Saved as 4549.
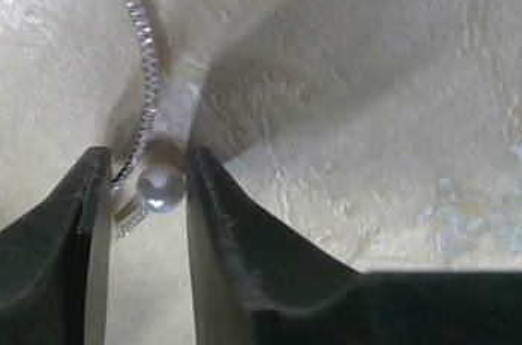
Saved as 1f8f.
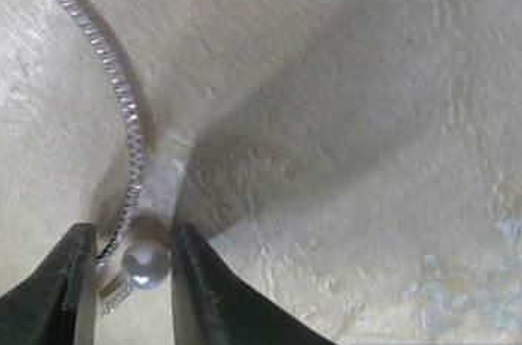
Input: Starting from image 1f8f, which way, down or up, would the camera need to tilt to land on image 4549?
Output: down
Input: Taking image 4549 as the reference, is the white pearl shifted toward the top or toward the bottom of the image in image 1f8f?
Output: toward the bottom
